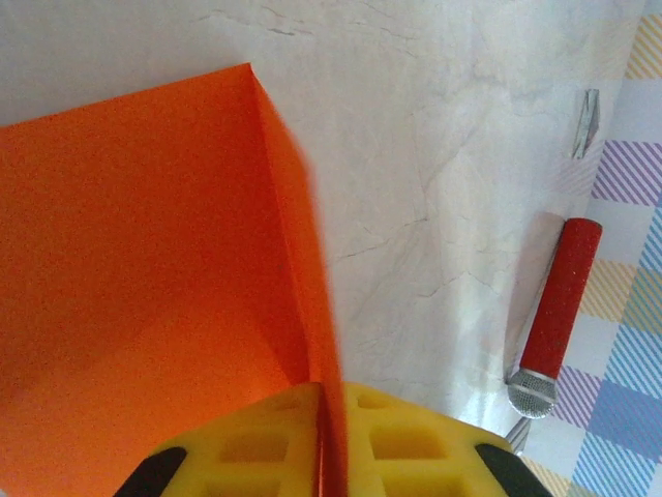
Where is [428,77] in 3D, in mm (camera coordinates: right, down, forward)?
(47, -79, 184)

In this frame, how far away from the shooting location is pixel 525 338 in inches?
18.93

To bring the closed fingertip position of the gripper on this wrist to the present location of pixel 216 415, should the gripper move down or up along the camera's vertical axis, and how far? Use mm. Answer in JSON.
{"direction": "down", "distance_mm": 18}

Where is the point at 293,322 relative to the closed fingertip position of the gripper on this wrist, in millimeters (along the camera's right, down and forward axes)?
(-12, -10, 50)

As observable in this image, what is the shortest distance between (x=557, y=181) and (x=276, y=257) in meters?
0.382

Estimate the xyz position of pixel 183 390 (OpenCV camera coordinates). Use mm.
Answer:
(-42, 42, 120)

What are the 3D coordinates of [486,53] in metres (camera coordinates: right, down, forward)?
(0.089, -0.108, 0.222)

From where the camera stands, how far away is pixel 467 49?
0.204m

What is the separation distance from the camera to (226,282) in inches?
4.76

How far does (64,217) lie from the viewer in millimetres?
87

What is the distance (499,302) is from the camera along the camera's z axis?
357 millimetres

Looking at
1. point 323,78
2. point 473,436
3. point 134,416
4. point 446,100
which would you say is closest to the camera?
point 473,436

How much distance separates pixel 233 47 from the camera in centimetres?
10.9

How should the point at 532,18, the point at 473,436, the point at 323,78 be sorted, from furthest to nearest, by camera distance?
the point at 532,18
the point at 323,78
the point at 473,436

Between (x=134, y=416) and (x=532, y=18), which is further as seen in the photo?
(x=532, y=18)

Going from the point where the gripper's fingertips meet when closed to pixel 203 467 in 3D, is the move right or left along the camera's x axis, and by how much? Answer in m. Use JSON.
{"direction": "left", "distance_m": 0.019}

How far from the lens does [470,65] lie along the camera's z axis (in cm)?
21.1

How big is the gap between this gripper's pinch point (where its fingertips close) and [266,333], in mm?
49

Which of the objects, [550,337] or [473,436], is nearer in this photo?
[473,436]

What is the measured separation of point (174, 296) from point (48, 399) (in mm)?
37

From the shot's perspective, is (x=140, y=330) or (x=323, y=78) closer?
(x=140, y=330)

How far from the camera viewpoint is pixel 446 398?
31.5cm

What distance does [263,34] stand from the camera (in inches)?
4.52

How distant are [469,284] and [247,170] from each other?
0.716 ft

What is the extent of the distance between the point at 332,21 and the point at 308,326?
0.104 m

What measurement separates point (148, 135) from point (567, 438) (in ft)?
2.507

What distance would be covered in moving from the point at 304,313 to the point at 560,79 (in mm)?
324
